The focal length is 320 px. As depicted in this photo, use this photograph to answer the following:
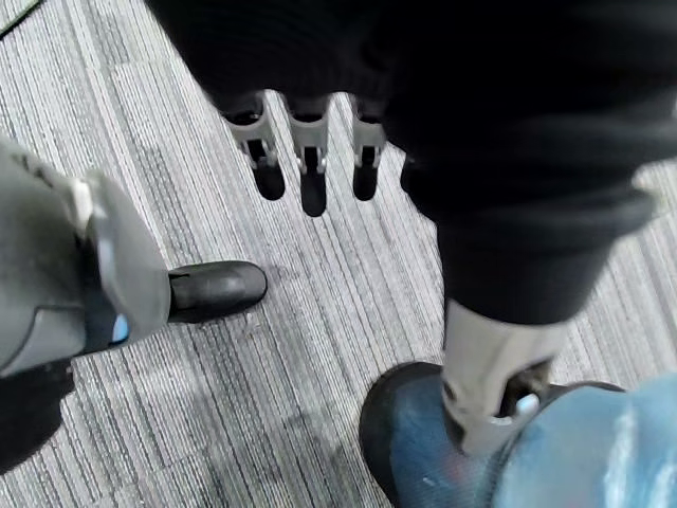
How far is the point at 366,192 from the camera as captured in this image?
7.14 inches

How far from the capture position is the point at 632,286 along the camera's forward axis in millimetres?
592

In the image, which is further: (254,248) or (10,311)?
(254,248)

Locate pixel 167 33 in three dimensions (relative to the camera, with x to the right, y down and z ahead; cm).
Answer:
(-3.4, -4.4, 6.0)

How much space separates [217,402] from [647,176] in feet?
2.967

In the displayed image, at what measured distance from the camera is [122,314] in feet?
0.434

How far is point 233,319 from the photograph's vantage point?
0.393m

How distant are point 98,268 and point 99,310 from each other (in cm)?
1.8

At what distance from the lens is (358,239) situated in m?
0.455

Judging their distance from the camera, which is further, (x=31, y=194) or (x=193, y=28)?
(x=31, y=194)

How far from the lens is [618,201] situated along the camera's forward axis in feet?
0.127

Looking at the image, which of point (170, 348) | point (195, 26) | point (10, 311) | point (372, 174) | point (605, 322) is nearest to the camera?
point (195, 26)

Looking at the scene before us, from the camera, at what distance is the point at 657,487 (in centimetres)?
13.0

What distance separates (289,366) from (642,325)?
0.643 m

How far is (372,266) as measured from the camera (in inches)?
17.94

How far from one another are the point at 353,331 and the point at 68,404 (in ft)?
1.061

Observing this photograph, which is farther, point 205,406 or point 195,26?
point 205,406

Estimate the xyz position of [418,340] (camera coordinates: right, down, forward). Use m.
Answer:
(0.102, 0.111, 0.457)

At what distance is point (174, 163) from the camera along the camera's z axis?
0.396 m

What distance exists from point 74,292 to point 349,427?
37.8cm

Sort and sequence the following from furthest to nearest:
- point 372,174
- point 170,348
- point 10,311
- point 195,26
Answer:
1. point 170,348
2. point 372,174
3. point 10,311
4. point 195,26

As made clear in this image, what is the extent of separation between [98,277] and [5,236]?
0.038 meters

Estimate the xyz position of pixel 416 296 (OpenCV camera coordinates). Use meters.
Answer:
(0.101, 0.049, 0.468)
